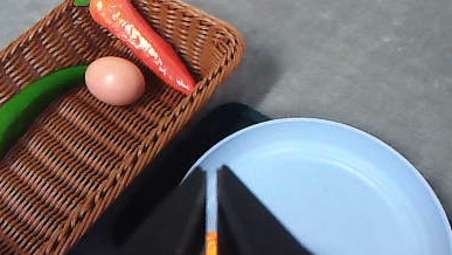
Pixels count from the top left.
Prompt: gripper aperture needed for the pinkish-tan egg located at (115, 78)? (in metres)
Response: 0.053

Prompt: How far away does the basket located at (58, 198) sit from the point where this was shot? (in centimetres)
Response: 44.0

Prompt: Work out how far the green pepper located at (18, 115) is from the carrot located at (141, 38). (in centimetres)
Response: 13.0

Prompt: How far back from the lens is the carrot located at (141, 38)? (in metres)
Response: 0.496

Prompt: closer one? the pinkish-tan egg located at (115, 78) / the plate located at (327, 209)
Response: plate

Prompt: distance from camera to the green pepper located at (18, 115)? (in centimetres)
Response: 47.0

